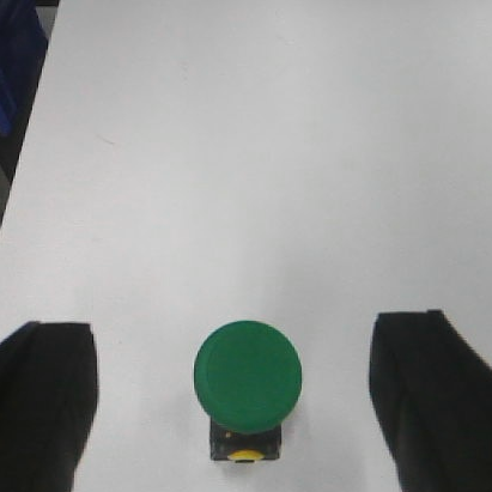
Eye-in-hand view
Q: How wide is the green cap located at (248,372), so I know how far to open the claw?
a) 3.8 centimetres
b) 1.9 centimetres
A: a
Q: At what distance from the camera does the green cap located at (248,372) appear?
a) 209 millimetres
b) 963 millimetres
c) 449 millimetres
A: a
